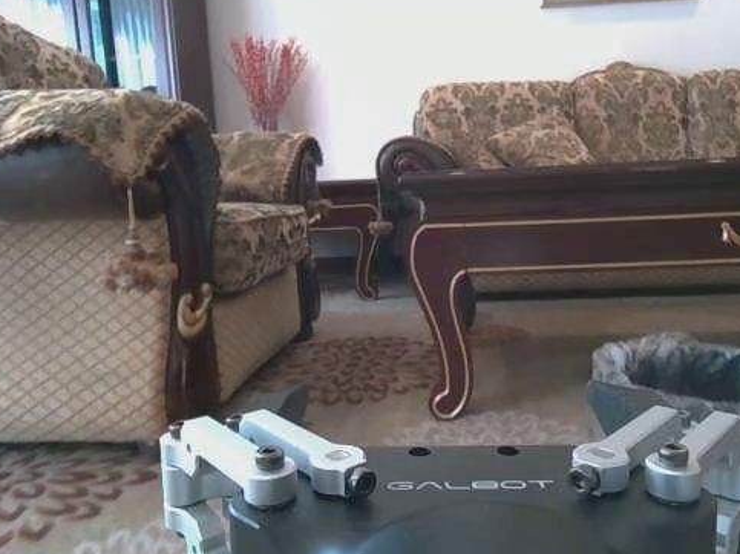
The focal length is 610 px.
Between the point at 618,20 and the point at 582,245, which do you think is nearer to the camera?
the point at 582,245

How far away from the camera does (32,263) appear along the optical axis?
1.110 m

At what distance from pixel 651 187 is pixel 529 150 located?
150.8 centimetres

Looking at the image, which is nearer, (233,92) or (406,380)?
(406,380)

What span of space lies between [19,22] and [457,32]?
6.987 feet

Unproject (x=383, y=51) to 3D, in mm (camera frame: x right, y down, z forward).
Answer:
(74, -1185, 3124)

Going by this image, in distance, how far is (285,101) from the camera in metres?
3.242

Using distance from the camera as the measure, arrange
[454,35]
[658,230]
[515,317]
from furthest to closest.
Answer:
[454,35]
[515,317]
[658,230]

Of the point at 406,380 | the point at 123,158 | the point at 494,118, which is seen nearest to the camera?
the point at 123,158

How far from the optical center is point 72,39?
2.954 metres

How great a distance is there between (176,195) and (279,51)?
2.295 metres

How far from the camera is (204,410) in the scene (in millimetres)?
1190

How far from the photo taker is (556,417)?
1.209 meters

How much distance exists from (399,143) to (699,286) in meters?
1.271

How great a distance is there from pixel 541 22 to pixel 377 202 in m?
1.417

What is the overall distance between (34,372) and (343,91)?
2412 millimetres

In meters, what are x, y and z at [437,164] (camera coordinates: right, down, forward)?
(0.259, -0.430, 2.279)

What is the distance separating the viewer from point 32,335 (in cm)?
112.4

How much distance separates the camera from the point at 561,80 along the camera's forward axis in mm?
3008

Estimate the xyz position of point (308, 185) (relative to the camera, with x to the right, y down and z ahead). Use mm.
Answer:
(-192, -292, 1941)

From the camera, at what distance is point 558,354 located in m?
1.625

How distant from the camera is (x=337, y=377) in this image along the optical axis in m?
1.568

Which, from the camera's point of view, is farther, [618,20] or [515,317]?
[618,20]
